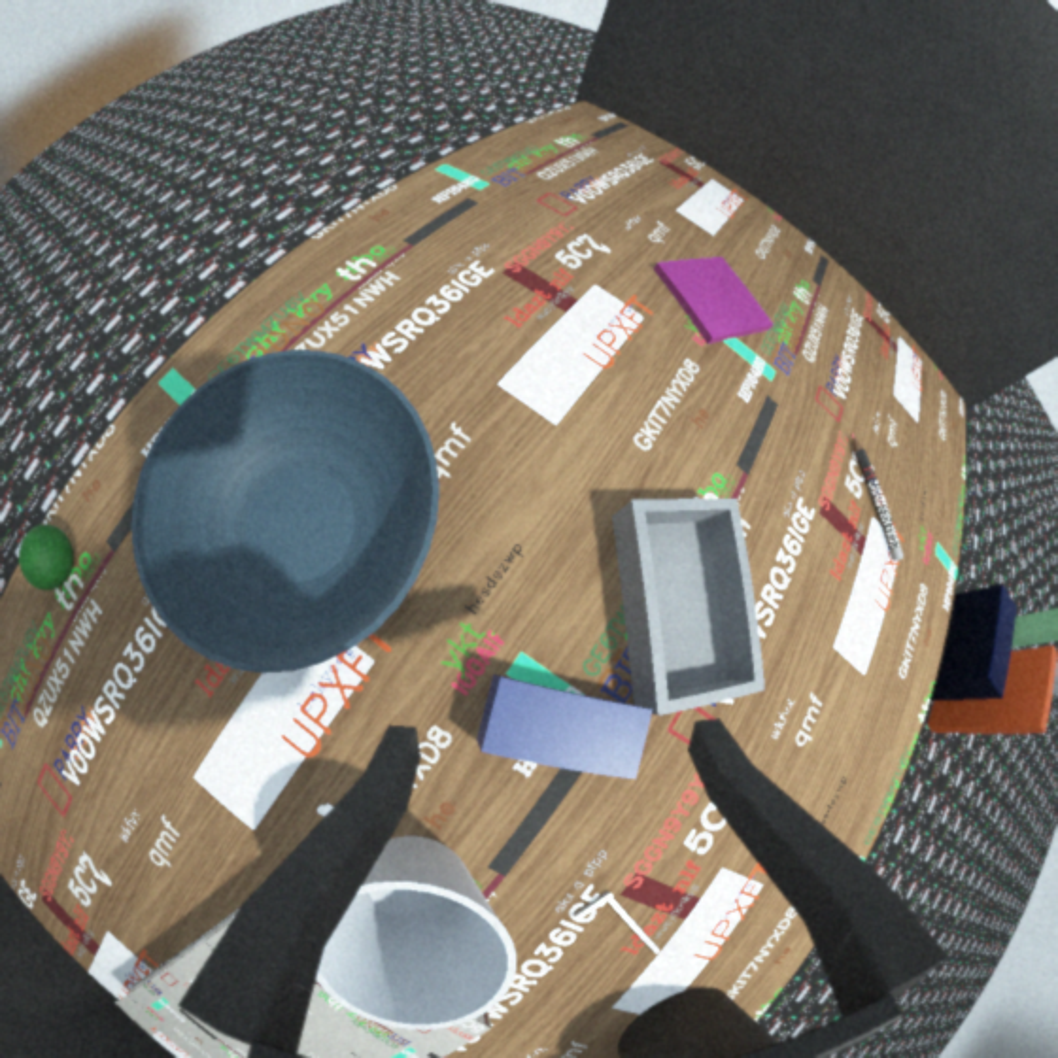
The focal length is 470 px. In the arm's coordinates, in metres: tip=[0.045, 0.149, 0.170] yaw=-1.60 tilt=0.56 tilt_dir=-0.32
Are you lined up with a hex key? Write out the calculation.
Hex key: at (624, 917)
Where the gripper would land: (511, 710)
Gap right in the image ≈ 0.069 m
Gap up in the image ≈ -0.138 m
Image right, in the arm's axes = (cos(yaw), sin(yaw)) = (cos(-1.60), sin(-1.60)) = (-0.029, -1.000)
Image up, in the arm's axes = (-sin(yaw), cos(yaw)) = (1.000, -0.029)
Move = gap right × image right + gap up × image up = 0.069 × (-0.029, -1.000) + (-0.138) × (1.000, -0.029) = (-0.140, -0.065) m
Goal = tip + move = (0.045, 0.149) + (-0.140, -0.065) = (-0.095, 0.084) m
Distance to move = √((-0.140)² + (-0.065)²) = 0.154 m
Lined up (within 0.02 m)? 0.154 ≥ 0.02, so no
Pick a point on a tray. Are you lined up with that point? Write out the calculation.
Tray: at (688, 603)
Where the gripper would land: (511, 710)
Gap right in the image ≈ 0.108 m
Gap up in the image ≈ 0.051 m
Image right, in the arm's axes = (cos(yaw), sin(yaw)) = (cos(-1.60), sin(-1.60)) = (-0.029, -1.000)
Image up, in the arm's axes = (-sin(yaw), cos(yaw)) = (1.000, -0.029)
Move = gap right × image right + gap up × image up = 0.108 × (-0.029, -1.000) + 0.051 × (1.000, -0.029) = (0.048, -0.109) m
Goal = tip + move = (0.045, 0.149) + (0.048, -0.109) = (0.093, 0.040) m
Distance to move = √(0.048² + (-0.109)²) = 0.119 m
Lined up (within 0.02 m)? 0.119 ≥ 0.02, so no
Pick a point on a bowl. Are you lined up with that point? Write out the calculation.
Bowl: at (286, 511)
Where the gripper would land: (511, 710)
Gap right in the image ≈ -0.119 m
Gap up in the image ≈ 0.096 m
Image right, in the arm's axes = (cos(yaw), sin(yaw)) = (cos(-1.60), sin(-1.60)) = (-0.029, -1.000)
Image up, in the arm's axes = (-sin(yaw), cos(yaw)) = (1.000, -0.029)
Move = gap right × image right + gap up × image up = -0.119 × (-0.029, -1.000) + 0.096 × (1.000, -0.029) = (0.099, 0.116) m
Goal = tip + move = (0.045, 0.149) + (0.099, 0.116) = (0.144, 0.265) m
Distance to move = √(0.099² + 0.116²) = 0.153 m
Lined up (within 0.02 m)? 0.153 ≥ 0.02, so no
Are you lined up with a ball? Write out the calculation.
Ball: at (46, 558)
Where the gripper would land: (511, 710)
Gap right in the image ≈ -0.269 m
Gap up in the image ≈ 0.054 m
Image right, in the arm's axes = (cos(yaw), sin(yaw)) = (cos(-1.60), sin(-1.60)) = (-0.029, -1.000)
Image up, in the arm's axes = (-sin(yaw), cos(yaw)) = (1.000, -0.029)
Move = gap right × image right + gap up × image up = -0.269 × (-0.029, -1.000) + 0.054 × (1.000, -0.029) = (0.062, 0.267) m
Goal = tip + move = (0.045, 0.149) + (0.062, 0.267) = (0.107, 0.416) m
Distance to move = √(0.062² + 0.267²) = 0.274 m
Lined up (within 0.02 m)? 0.274 ≥ 0.02, so no
